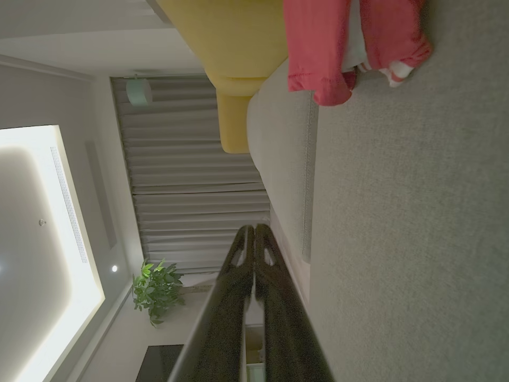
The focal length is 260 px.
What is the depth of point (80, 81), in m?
3.027
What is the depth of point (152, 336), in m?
3.095
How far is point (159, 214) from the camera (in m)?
3.888
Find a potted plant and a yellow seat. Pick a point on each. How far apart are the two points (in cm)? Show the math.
Potted plant: at (156, 288), depth ≈ 332.0 cm
Yellow seat: at (230, 37), depth ≈ 65.4 cm
Difference across the image ≈ 183.9 cm
Depth difference = 332.0 - 65.4 = 266.6 cm
Total distance = sqrt(difference across the image^2 + depth difference^2) = sqrt(183.9^2 + 266.6^2) = 323.9 cm
